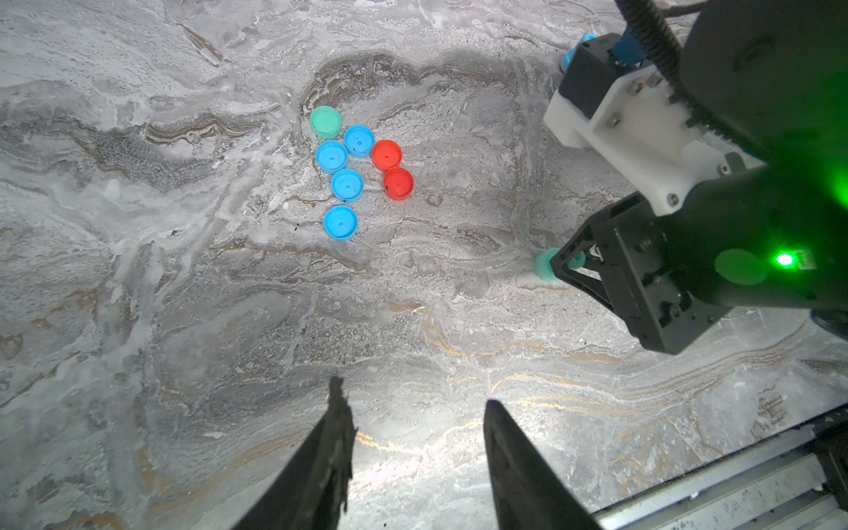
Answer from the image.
Prompt: how far left or right do the fingers have to go to be in line with the small red cap located at [399, 183]
Response: Maybe 16 mm left.

Prompt: What tool-frame translation puts the tip on the blue cap located at [340, 219]?
Response: Go 62 mm left, 0 mm up and 162 mm forward.

Prompt: Report the distance the green cap located at [325, 118] lies ahead of the fingertips along the gripper's heading.
Response: 218 mm along the approach axis.

Prompt: Is the green cap located at [325, 118] left or right of the gripper, and by how much?
Response: Looks like 81 mm left.

Prompt: What is the projected distance from the fingertips to the small red cap located at [399, 183] along the approach direction?
Response: 188 mm in the pointing direction.

